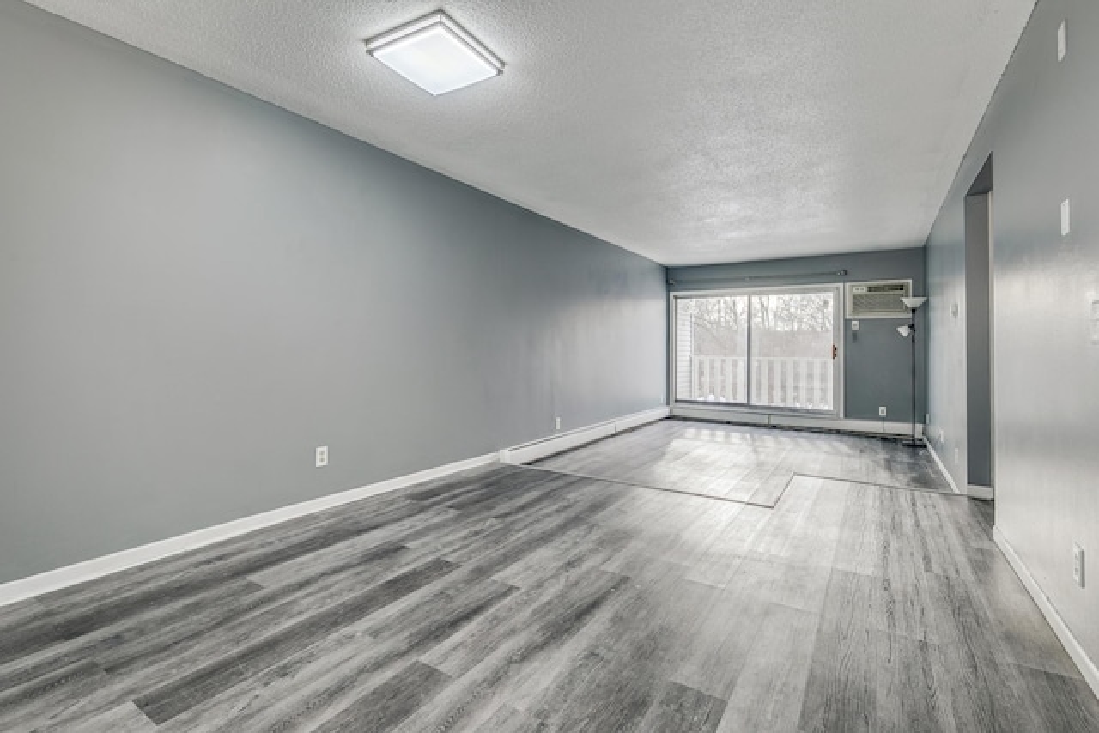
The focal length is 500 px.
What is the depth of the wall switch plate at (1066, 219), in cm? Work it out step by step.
Edges: (1064, 199), (1066, 235)
Real size: about 12.4 cm
Size in pixels = sqrt((1066 - 1064)^2 + (235 - 199)^2) = 36 px
Distance from the camera = focal length * real size / size in pixels = 500 * 12.4 / 36 = 172.2 cm
